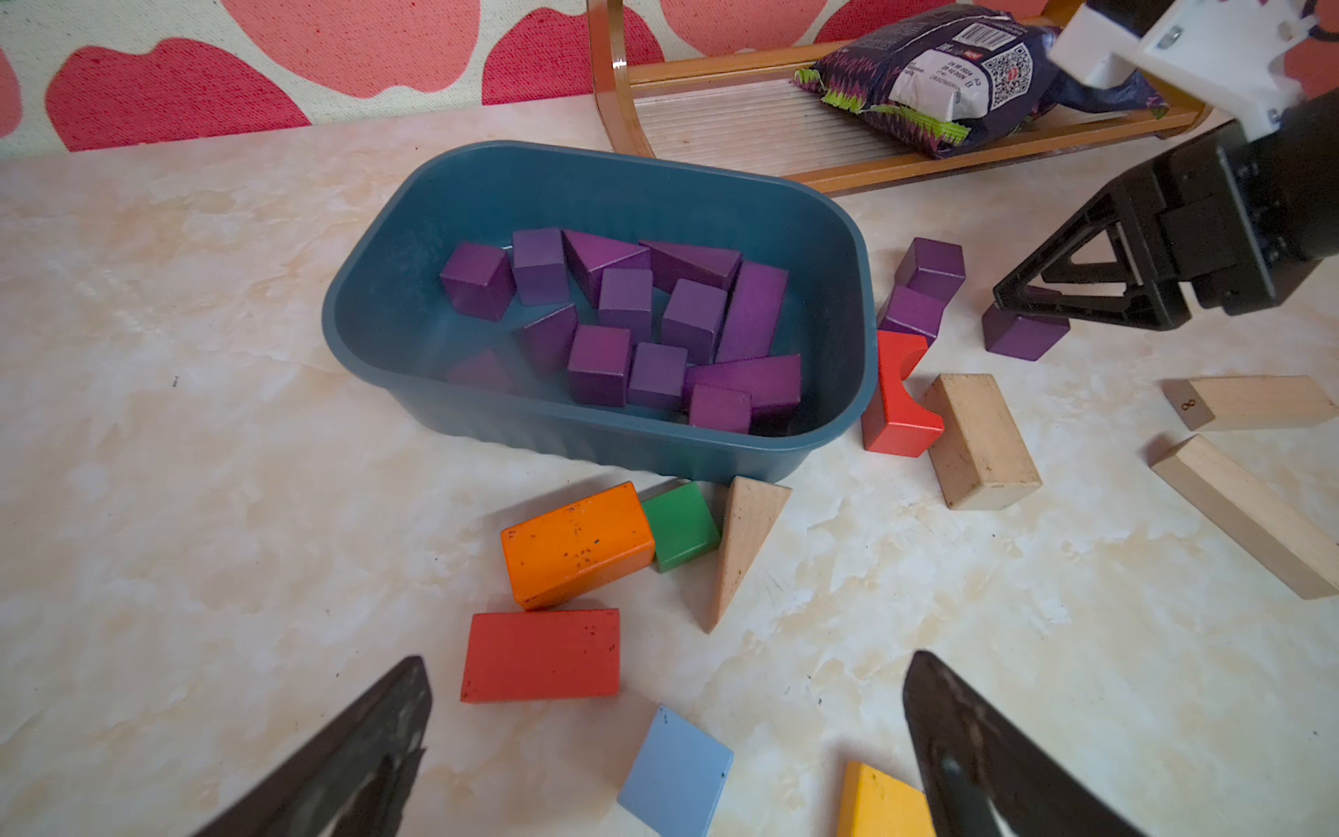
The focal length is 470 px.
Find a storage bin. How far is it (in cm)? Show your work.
Pixel: (347, 313)
Opposite edges: (340, 268), (876, 350)
Size in pixels = sqrt((876 - 340)^2 + (350 - 268)^2) = 542 px
Real size ≈ 24.2 cm
Depth = focal length * real size / size in pixels = 470 * 24.2 / 542 = 21.0 cm
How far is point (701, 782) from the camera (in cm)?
15.4
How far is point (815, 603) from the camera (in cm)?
21.1
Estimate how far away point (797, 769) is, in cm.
18.1
